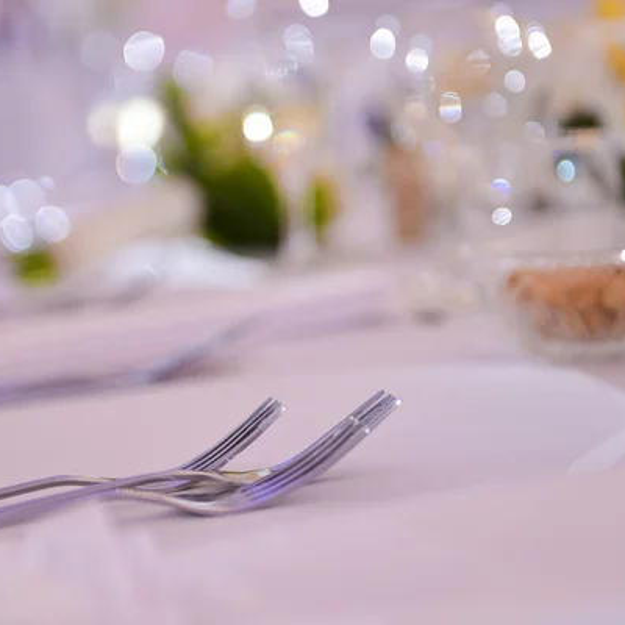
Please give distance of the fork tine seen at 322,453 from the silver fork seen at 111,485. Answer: 5.4 cm
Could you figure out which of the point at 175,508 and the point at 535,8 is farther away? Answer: the point at 535,8
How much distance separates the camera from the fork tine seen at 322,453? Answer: 36.7 cm
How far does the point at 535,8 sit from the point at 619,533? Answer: 25.6 cm
